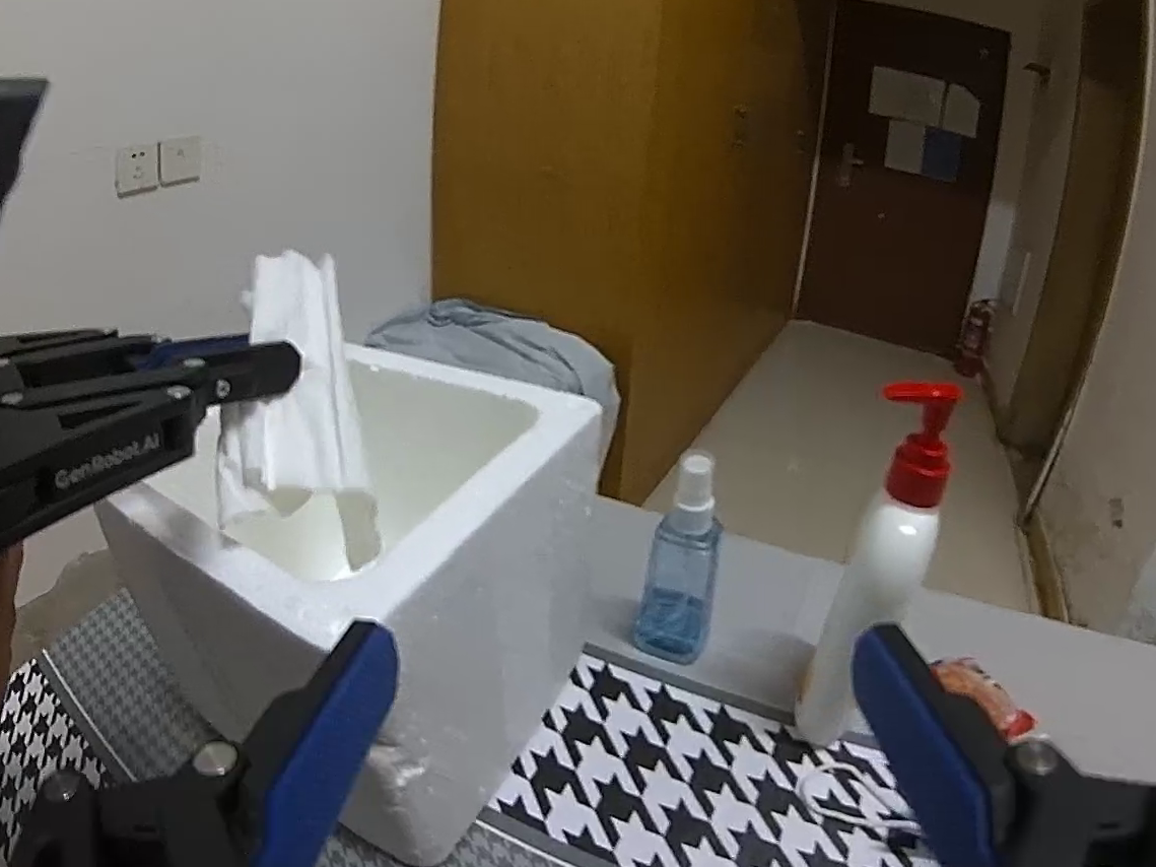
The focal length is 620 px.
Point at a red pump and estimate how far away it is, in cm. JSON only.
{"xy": [921, 471], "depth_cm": 24.5}
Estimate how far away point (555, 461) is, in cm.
24.5
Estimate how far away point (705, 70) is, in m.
1.349
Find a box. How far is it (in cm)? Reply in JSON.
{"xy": [522, 539], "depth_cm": 23.3}
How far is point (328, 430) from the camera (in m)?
0.192
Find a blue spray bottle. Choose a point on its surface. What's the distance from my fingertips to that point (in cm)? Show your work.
Where the fingertips would meet: pixel (628, 629), depth ~ 12.9 cm
Blue spray bottle: pixel (679, 570), depth ~ 33.0 cm
Ahead = object depth - fingertip depth = 33.0 - 12.9 = 20.1 cm
Right of the fingertips ~ 2.9 cm
Down from the fingertips ~ 2.4 cm
Total distance = sqrt(ahead**2 + right**2 + down**2) = sqrt(20.1**2 + 2.9**2 + 2.4**2) = 20.4 cm
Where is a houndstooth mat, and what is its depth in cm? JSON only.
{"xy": [674, 783], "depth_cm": 28.4}
